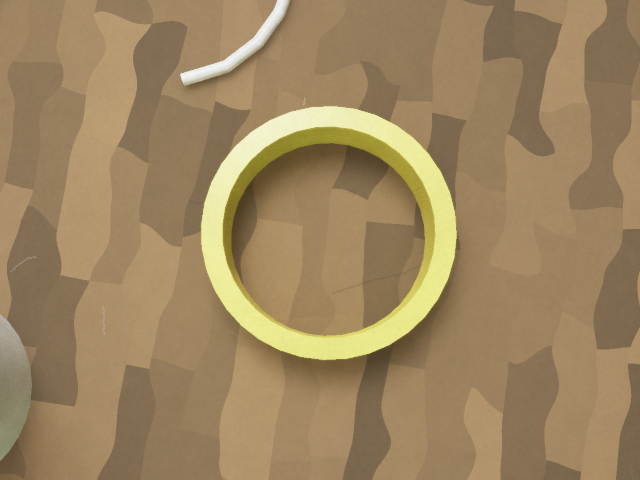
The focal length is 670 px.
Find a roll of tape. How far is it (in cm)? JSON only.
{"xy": [343, 133], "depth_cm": 25.0}
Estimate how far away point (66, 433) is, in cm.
25.4
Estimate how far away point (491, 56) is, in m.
0.270
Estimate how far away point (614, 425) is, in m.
0.254
